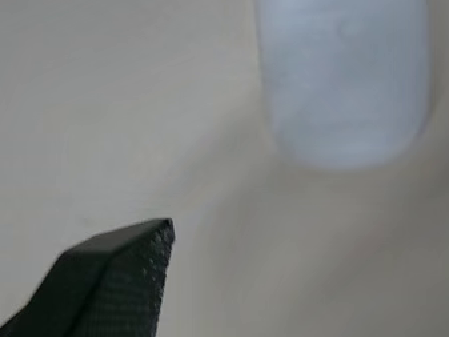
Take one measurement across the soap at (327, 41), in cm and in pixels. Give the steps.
Physical size ≈ 4.2 cm
Opposite edges: (258, 46), (429, 35)
Apparent size = √((429 − 258)² + (46 − 35)²) = 171 px
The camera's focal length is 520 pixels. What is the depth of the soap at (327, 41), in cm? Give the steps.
Depth = focal length × physical size ÷ apparent size = 520 × 4.2 ÷ 171 = 12.8 cm
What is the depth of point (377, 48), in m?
0.125
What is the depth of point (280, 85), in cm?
13.1
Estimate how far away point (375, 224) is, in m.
0.133
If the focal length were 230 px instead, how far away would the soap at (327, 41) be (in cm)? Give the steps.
Depth = focal length × physical size ÷ apparent size = 230 × 4.2 ÷ 171 = 5.6 cm
